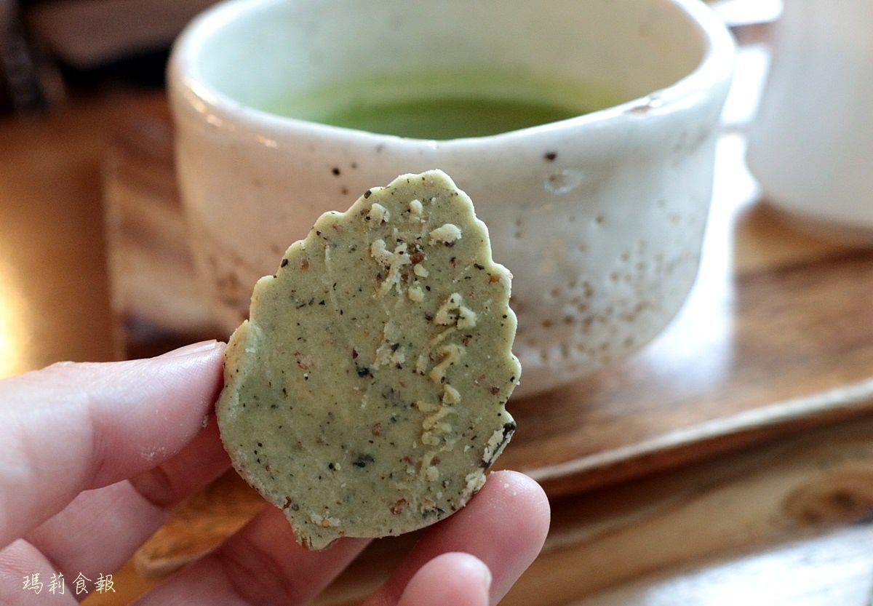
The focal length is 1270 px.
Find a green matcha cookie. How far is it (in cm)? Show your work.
Position in the image: (375, 367)
Edges: (310, 545), (444, 173)
Span in the image = sqrt((444 - 310)**2 + (545 - 173)**2) = 395 px
True span ~ 6.2 cm
Depth = focal length * true span / span in the image = 1270 * 6.2 / 395 = 19.9 cm
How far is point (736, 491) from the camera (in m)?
0.256
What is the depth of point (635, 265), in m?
0.247
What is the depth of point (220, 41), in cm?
28.0
